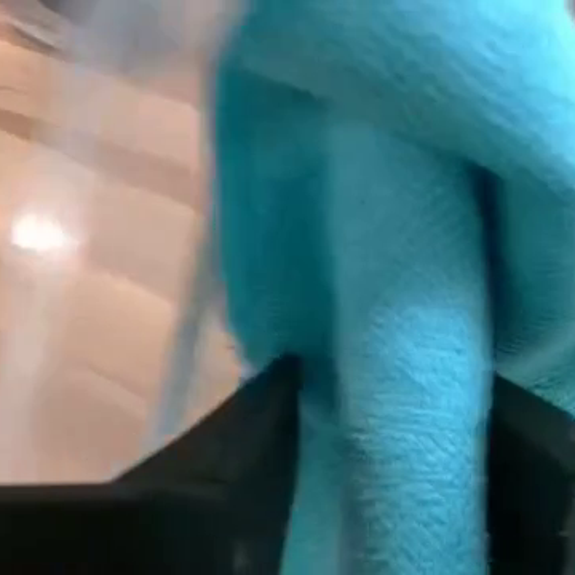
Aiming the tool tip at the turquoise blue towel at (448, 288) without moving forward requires 0.8 centimeters right and 2.8 centimeters up.
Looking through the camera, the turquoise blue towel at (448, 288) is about 7.8 centimeters away.
